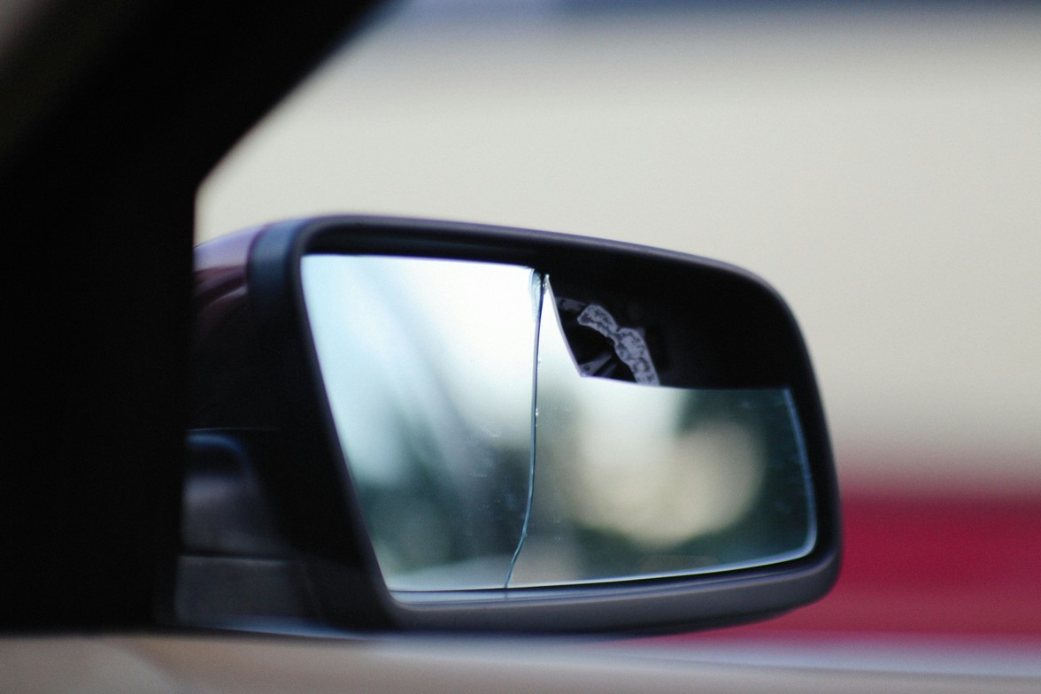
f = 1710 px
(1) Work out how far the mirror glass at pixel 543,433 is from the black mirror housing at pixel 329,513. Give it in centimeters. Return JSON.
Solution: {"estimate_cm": 11.2}
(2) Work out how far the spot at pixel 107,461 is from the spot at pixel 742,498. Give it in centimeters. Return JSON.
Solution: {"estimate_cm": 30.2}
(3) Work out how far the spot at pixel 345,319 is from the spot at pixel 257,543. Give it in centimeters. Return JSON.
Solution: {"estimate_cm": 9.2}
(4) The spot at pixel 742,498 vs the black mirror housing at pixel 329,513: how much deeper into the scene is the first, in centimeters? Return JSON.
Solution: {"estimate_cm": 19.1}
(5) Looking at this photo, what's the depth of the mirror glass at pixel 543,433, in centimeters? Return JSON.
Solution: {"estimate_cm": 59.7}
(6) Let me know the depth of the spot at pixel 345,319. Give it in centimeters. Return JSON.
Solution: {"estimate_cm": 56.9}
